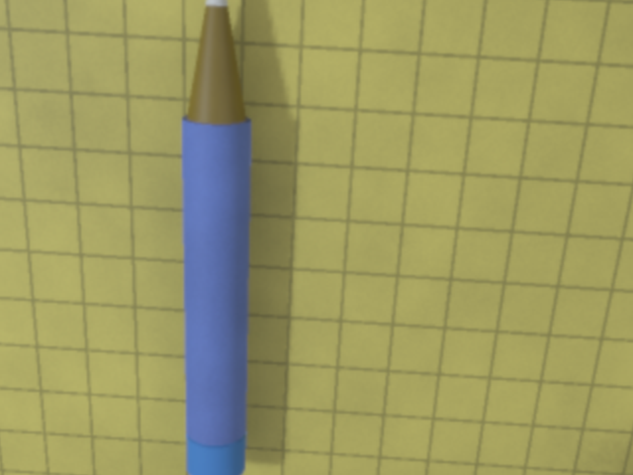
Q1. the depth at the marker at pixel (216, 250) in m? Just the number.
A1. 0.213

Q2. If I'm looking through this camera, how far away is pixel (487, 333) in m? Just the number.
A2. 0.235

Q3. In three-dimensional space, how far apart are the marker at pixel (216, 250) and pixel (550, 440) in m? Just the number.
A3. 0.117

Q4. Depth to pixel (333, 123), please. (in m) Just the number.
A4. 0.219

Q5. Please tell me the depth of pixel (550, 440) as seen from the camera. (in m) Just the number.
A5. 0.244

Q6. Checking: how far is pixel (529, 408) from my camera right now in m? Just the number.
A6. 0.241

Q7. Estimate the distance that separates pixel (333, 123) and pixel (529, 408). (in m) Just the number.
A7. 0.102

